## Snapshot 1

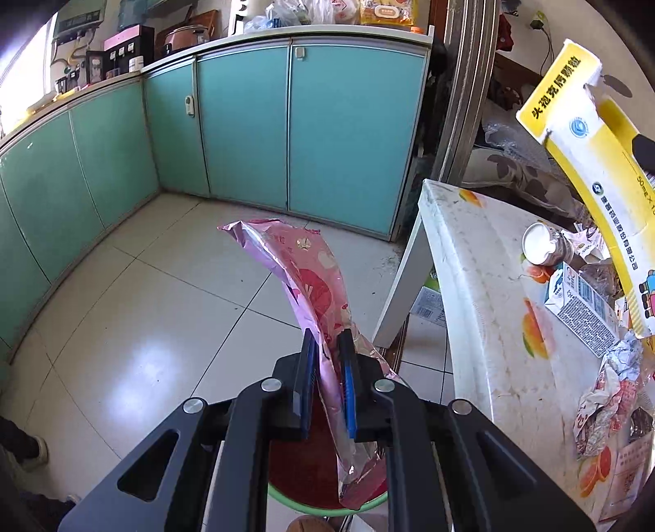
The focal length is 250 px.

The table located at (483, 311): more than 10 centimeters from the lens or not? yes
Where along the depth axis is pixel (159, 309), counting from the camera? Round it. about 67 centimeters
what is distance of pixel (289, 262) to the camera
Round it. about 12 centimeters
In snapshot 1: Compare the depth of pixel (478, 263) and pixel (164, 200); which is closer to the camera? pixel (478, 263)
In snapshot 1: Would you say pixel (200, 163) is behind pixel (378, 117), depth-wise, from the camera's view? yes
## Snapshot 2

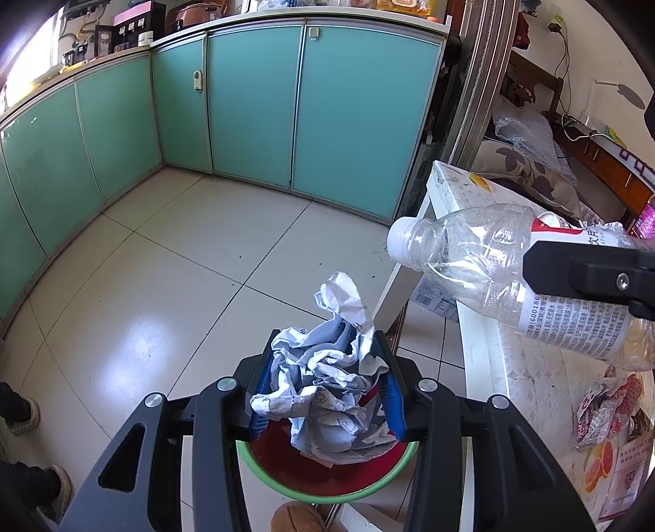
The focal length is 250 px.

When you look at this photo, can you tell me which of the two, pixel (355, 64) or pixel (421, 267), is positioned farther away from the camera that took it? pixel (355, 64)
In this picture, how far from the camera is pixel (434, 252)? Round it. about 12 centimeters
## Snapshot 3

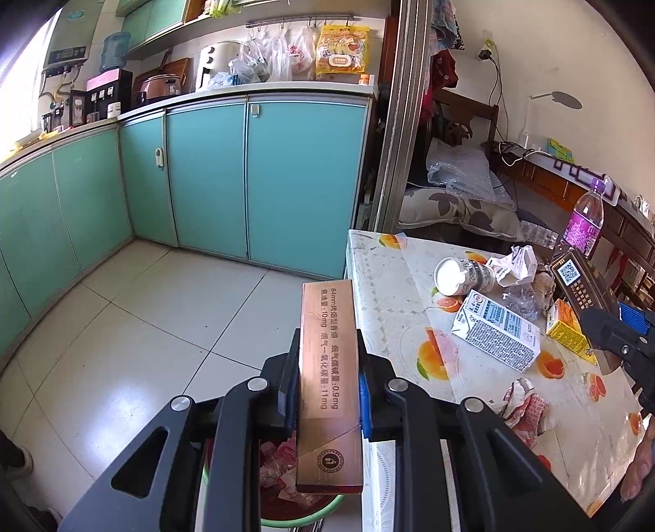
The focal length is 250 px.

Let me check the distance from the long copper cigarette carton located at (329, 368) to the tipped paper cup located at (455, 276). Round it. about 28 centimeters
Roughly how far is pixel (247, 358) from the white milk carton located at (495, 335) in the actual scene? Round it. about 68 centimeters
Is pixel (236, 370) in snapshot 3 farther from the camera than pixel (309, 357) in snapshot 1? yes
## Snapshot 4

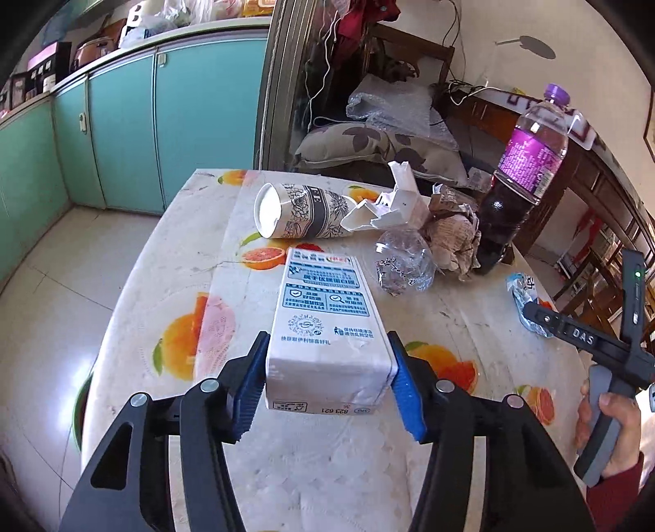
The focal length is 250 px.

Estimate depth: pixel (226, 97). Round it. about 55 centimeters
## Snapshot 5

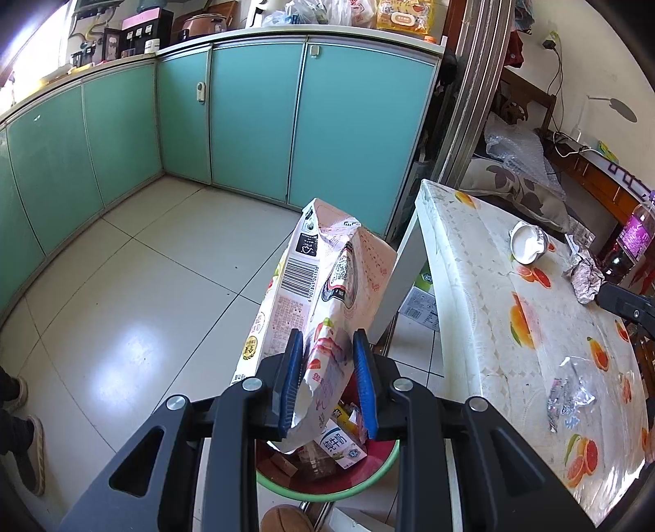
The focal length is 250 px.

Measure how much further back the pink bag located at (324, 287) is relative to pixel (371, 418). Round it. about 6 centimeters
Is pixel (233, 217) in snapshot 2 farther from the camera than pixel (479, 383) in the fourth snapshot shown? yes
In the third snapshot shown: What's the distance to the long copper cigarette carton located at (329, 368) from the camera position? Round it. about 9 centimeters
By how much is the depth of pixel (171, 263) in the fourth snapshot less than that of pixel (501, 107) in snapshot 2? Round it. 42 centimeters
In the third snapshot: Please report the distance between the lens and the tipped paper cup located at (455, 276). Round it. about 31 centimeters
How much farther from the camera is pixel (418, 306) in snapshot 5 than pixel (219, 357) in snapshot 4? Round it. 56 centimeters
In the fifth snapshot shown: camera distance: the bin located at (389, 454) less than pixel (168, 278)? yes
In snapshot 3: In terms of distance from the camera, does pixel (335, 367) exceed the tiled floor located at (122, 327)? no
